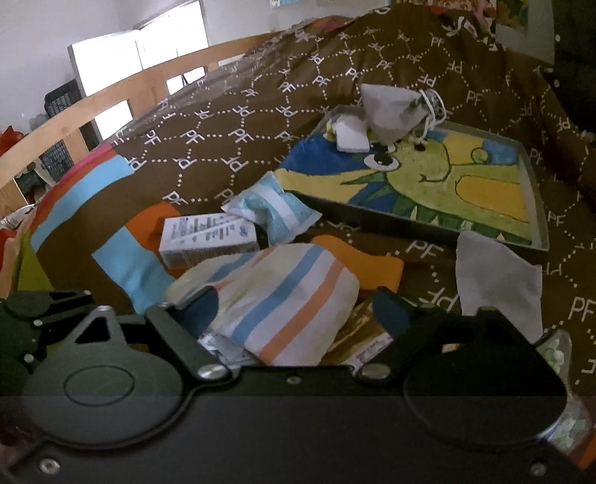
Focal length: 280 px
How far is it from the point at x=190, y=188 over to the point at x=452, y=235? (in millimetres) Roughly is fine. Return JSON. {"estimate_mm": 289}
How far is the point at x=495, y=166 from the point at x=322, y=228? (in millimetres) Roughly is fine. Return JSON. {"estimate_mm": 258}
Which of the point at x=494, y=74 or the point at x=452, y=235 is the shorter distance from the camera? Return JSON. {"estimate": "point at x=452, y=235"}
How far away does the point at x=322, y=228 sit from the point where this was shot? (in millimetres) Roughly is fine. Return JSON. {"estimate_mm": 261}
